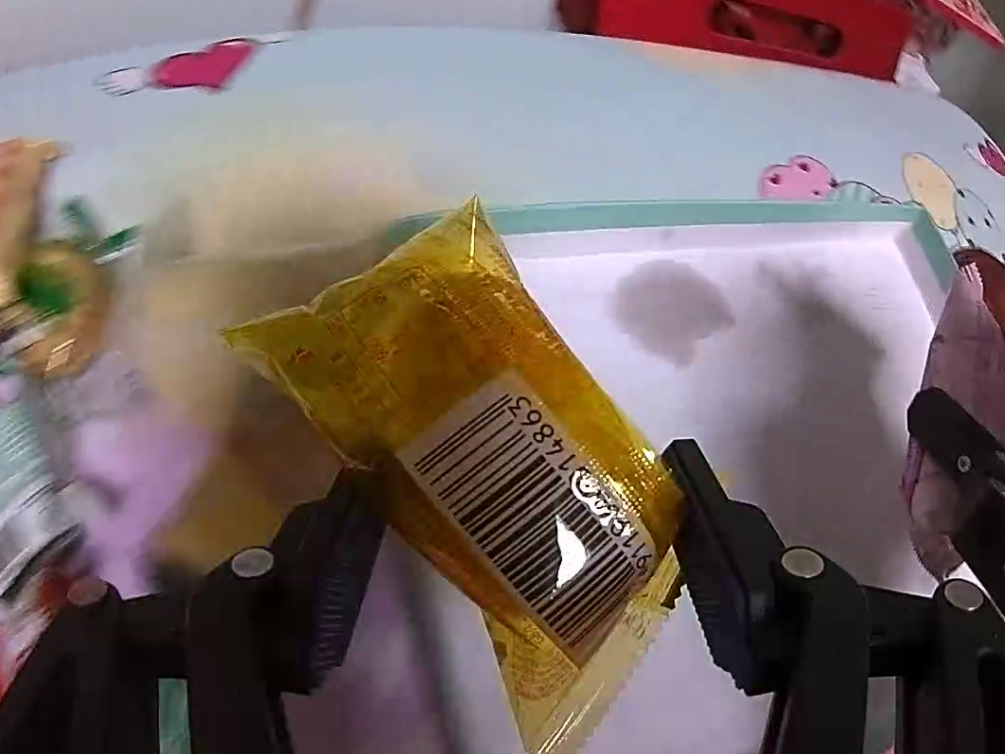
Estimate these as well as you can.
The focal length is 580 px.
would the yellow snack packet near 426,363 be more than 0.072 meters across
no

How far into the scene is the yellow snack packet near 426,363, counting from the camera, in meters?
0.105 meters

